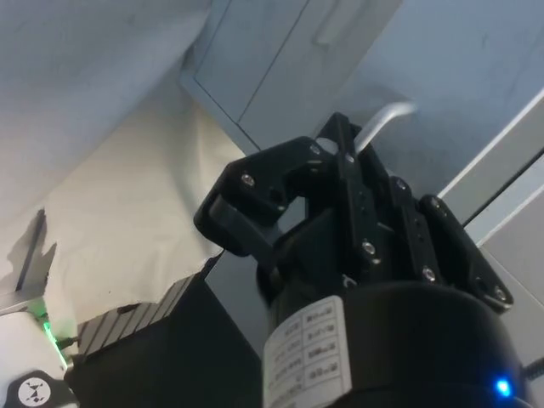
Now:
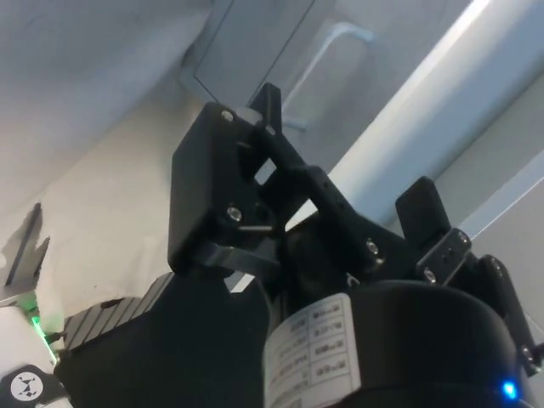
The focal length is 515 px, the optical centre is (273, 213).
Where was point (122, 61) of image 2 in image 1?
[118, 65]
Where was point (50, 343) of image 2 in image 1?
[62, 349]
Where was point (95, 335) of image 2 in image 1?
[113, 340]
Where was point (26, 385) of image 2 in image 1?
[34, 391]
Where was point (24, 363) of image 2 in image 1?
[32, 368]
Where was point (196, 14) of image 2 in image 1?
[194, 16]
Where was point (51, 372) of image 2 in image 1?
[61, 378]
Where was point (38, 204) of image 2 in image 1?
[42, 211]
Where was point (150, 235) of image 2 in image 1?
[163, 240]
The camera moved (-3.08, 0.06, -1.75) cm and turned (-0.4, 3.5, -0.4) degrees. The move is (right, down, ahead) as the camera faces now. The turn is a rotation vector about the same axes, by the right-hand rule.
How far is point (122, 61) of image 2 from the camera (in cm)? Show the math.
Same point in image 1: (118, 65)
Lens distortion: small
Corrected for the turn = (118, 65) rotated by (0.4, -3.5, 0.4) degrees = (84, 57)
Disparity in x = 84 - 122 = -38 px
Pixels from centre = 84 - 273 = -189 px
Depth = (focal length * move right - pixels from centre * move ahead) / disparity = (515 * (-3.08) - (-189) * (-1.75)) / (-38) = (-1586.2 - 330.75) / (-38) = -1916.95 / (-38) = 50.4 cm
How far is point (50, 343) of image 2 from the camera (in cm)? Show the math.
Same point in image 1: (62, 349)
Lens distortion: small
Corrected for the turn = (62, 349) rotated by (0.4, -3.5, 0.4) degrees = (24, 347)
Disparity in x = 24 - 50 = -26 px
Pixels from centre = 24 - 273 = -249 px
Depth = (focal length * move right - pixels from centre * move ahead) / disparity = (515 * (-3.08) - (-249) * (-1.75)) / (-26) = (-1586.2 - 435.75) / (-26) = -2021.95 / (-26) = 77.8 cm
